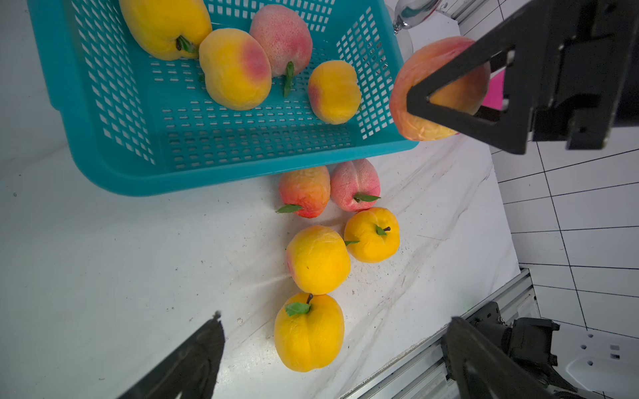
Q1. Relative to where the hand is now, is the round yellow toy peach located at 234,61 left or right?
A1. Left!

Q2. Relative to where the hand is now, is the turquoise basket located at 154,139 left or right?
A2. Left!

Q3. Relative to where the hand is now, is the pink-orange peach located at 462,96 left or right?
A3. Right!

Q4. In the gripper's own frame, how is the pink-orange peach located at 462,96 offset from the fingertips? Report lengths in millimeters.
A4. Shift 87 mm to the right, 79 mm up and 95 mm forward.

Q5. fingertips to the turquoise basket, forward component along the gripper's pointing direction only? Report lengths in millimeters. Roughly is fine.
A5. I'd say 182 mm.

